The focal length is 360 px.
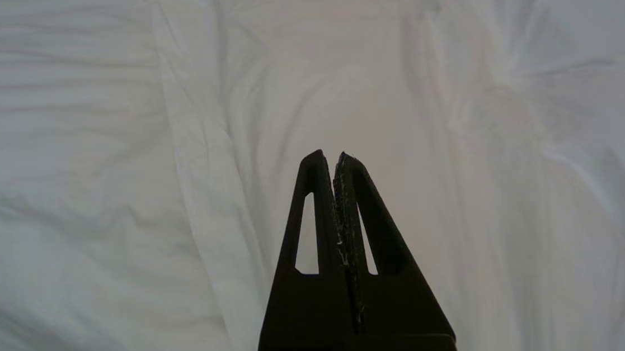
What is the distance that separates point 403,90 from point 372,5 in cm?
18.4

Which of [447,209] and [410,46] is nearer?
[447,209]

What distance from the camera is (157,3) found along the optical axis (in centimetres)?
50.8

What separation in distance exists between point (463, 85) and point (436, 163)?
0.126 metres

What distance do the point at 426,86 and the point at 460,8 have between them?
17.7cm

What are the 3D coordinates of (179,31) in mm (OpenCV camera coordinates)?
(-174, -189, 468)

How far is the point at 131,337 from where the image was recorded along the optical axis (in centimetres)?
26.6

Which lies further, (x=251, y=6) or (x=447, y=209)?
(x=251, y=6)

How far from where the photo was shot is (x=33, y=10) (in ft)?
1.577

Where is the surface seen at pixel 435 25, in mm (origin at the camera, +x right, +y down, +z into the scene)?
(164, -202, 488)

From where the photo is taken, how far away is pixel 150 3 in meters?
0.507

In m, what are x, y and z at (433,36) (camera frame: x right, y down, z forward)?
(0.158, -0.183, 0.475)

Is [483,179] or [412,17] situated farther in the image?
[412,17]

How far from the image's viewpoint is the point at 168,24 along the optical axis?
0.476 m

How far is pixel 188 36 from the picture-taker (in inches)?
18.07

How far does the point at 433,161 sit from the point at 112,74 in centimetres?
36.4

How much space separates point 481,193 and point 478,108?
0.369 feet

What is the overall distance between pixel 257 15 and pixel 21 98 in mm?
294

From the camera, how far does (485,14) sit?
0.495 meters

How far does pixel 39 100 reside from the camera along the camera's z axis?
36.9 centimetres

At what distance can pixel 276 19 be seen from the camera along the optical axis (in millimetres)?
490
